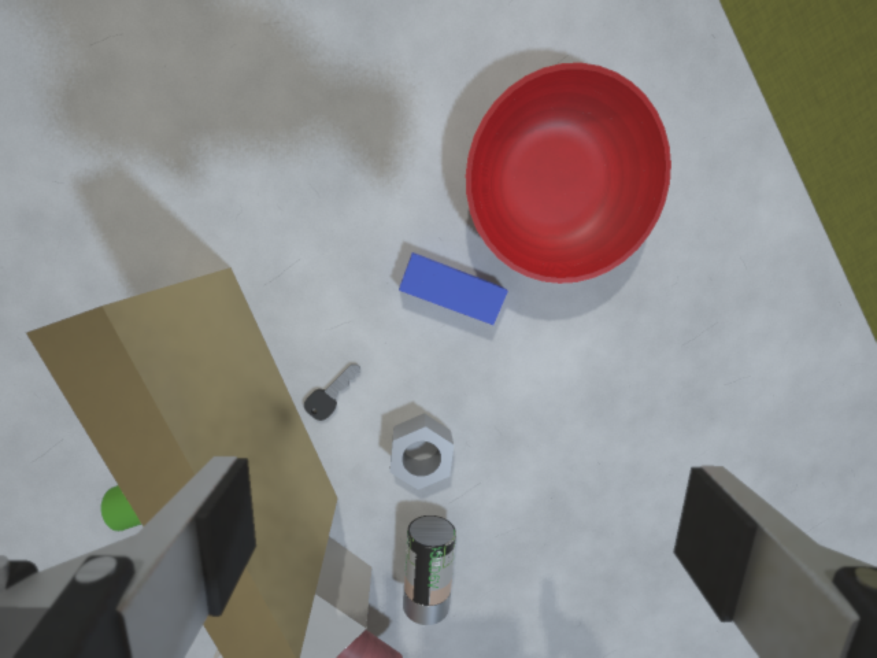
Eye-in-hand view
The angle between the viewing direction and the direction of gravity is 15 deg.
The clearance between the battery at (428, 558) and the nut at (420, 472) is 3.3 centimetres.
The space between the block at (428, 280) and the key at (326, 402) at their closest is 5.6 centimetres.
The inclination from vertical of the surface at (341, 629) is 90 deg.
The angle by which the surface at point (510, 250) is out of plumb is 35 deg.
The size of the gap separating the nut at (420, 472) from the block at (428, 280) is 7.3 centimetres.
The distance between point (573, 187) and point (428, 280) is 10.2 centimetres.
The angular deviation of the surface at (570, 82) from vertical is 33 deg.
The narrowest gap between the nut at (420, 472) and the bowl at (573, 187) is 11.0 centimetres.
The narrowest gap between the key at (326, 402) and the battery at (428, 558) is 9.3 centimetres.
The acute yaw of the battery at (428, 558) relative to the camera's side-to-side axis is 86 deg.
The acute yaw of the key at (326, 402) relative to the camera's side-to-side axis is 45 deg.
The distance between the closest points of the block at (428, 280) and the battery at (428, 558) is 14.3 centimetres.
